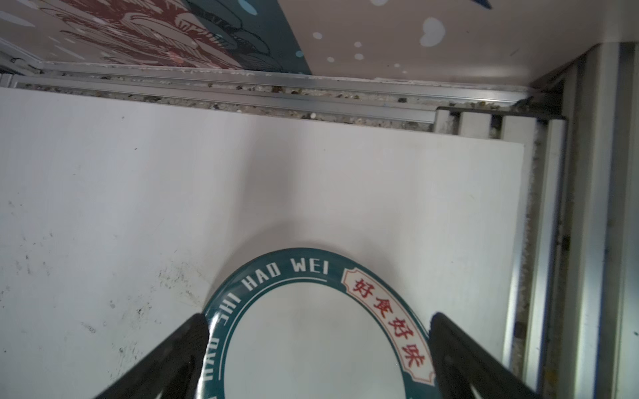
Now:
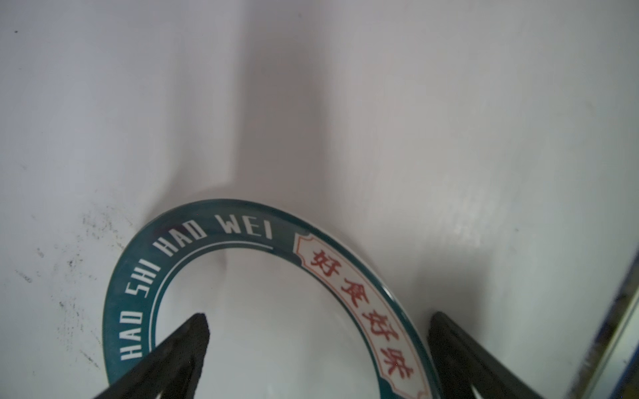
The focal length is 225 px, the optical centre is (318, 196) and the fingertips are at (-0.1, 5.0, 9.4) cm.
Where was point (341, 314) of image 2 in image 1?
[374, 325]
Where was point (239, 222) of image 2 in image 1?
[306, 263]
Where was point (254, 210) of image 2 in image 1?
[318, 254]
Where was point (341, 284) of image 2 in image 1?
[374, 302]
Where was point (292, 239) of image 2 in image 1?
[341, 273]
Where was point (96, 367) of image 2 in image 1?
out of view
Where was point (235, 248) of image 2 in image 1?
[299, 282]
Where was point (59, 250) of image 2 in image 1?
[130, 301]
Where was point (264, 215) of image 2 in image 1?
[324, 257]
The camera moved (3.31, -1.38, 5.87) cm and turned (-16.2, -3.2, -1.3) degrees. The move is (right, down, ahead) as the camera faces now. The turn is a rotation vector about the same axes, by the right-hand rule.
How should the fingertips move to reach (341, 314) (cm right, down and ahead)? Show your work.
Match in image 1: (374, 325)
Lens distortion: small
Without the rotation = (374, 325) rotated by (16.2, 3.2, 1.3) degrees = (379, 253)
Parallax in y = 253 - 314 = -61 px
Pixels from centre = 253 - 196 = 57 px
Depth = (focal length × move down - pixels from centre × move ahead) / parallax = (225 × (-1.38) - 57 × 5.87) / (-61) = (-310.5 - 334.59) / (-61) = -645.09 / (-61) = 10.6 cm
Right of the camera ≈ 1.1 cm
Down from the camera ≈ 5.2 cm
Offset = (right, down, depth) - fingertips = (1.1, 5.2, 10.6) - (-0.1, 5.0, 9.4) = (1.2, 0.2, 1.2) cm
Between the fingers? maybe
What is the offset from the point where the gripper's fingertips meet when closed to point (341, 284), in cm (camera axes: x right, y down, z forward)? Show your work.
Match in image 1: (374, 302)
Lens distortion: small, but non-square pixels can throw off triangulation
Depth by eye ≈ 9.9 cm
Right of the camera ≈ 1.0 cm
Down from the camera ≈ 3.7 cm
Offset = (right, down, depth) - fingertips = (1.0, 3.7, 9.9) - (-0.1, 5.0, 9.4) = (1.1, -1.3, 0.5) cm
Between the fingers? maybe
